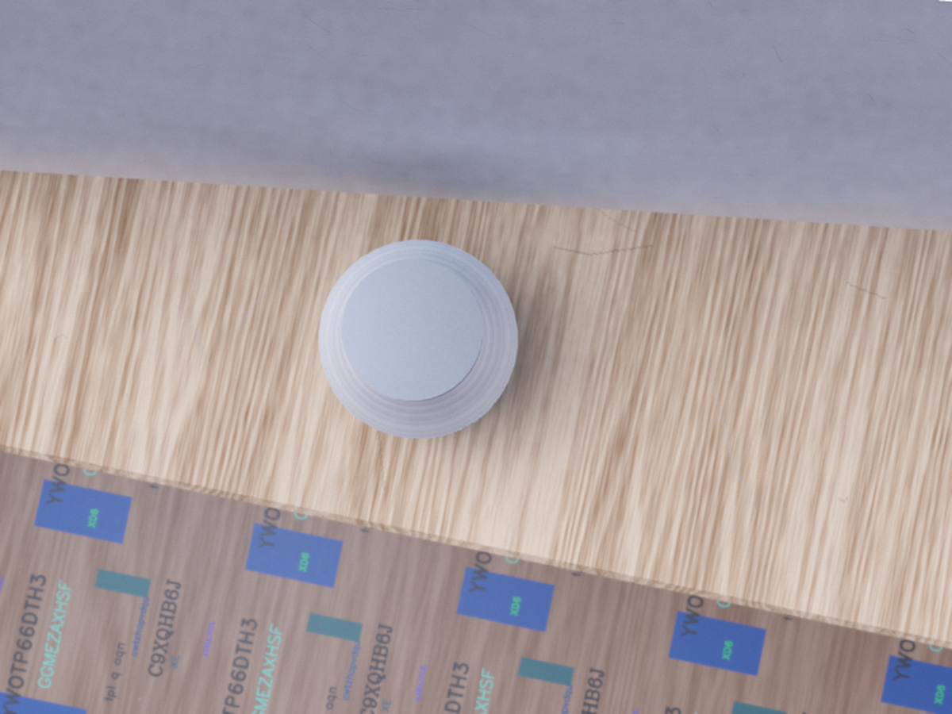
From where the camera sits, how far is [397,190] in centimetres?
50.4

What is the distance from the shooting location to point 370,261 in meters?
0.420

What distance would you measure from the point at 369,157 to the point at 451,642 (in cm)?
104.6

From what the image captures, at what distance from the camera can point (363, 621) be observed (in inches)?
57.26

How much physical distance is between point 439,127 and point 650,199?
111mm

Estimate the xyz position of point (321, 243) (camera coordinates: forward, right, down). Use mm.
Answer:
(516, -44, -32)

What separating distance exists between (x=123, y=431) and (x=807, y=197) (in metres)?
0.201

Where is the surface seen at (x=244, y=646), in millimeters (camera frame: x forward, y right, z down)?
(1454, -185, 231)

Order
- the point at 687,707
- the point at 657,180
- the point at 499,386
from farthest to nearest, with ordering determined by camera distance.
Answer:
1. the point at 687,707
2. the point at 657,180
3. the point at 499,386

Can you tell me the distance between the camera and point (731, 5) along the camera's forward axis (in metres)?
0.266

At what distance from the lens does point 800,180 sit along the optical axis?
437 millimetres

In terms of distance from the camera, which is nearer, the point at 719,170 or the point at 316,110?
the point at 316,110

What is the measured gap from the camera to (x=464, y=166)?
1.479 ft

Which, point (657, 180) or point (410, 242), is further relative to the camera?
point (657, 180)

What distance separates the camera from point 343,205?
1.695ft

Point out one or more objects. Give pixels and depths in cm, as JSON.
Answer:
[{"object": "bottle", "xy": [418, 339], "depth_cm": 38.6}]

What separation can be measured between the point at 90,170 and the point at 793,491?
0.217 metres

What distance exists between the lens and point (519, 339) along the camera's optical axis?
0.515 meters
